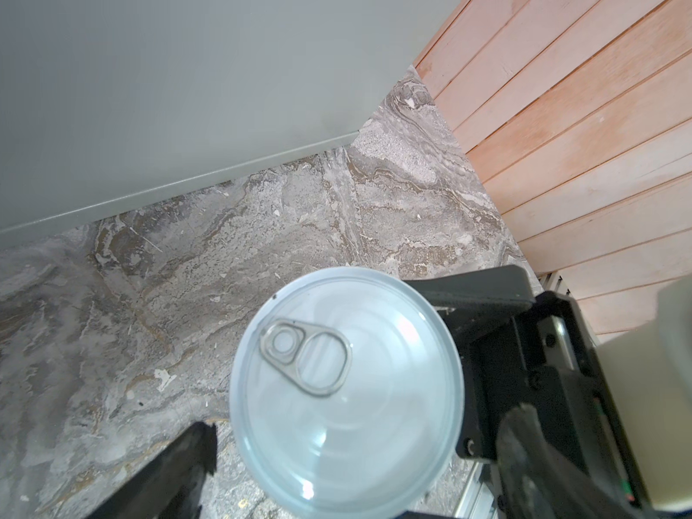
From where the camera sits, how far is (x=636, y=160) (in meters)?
0.432

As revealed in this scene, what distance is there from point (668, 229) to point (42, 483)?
738mm

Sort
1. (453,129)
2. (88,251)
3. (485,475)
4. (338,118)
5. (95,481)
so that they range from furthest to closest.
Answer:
(453,129) → (485,475) → (338,118) → (88,251) → (95,481)

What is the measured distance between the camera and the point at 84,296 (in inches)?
7.54

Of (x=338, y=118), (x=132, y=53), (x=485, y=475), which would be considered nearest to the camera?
(x=132, y=53)

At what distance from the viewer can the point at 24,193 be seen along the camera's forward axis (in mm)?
153

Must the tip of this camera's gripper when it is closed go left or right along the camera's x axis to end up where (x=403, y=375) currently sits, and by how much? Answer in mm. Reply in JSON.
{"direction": "right", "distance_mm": 18}

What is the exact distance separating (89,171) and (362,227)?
0.232 m

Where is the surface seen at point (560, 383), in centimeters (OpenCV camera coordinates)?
(8.1, 4.4, 10.6)

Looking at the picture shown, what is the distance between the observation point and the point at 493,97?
517mm

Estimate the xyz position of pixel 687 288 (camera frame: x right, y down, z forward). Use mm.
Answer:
(95, 8, 78)

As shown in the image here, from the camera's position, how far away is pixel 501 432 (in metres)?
0.090

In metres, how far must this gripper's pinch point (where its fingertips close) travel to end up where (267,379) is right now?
0.032

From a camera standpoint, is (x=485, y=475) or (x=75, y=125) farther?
(x=485, y=475)

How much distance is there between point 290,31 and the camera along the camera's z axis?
0.524 ft

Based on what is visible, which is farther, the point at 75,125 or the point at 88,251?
the point at 88,251

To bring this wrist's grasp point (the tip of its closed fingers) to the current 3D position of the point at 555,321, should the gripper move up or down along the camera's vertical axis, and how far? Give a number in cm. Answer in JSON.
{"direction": "up", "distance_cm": 2.7}

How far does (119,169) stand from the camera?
177 millimetres

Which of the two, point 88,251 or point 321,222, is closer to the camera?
point 88,251

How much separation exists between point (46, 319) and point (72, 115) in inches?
4.74

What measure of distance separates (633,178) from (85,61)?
2.088 ft

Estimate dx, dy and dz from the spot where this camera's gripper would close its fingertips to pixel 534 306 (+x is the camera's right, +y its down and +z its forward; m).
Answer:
(0.089, -0.032, 0.044)

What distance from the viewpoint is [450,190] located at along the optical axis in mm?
451

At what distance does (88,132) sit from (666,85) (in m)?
0.626

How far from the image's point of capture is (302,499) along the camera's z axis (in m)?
0.082

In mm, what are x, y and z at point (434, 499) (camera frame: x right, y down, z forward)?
(87, 219, 275)

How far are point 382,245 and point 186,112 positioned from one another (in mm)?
226
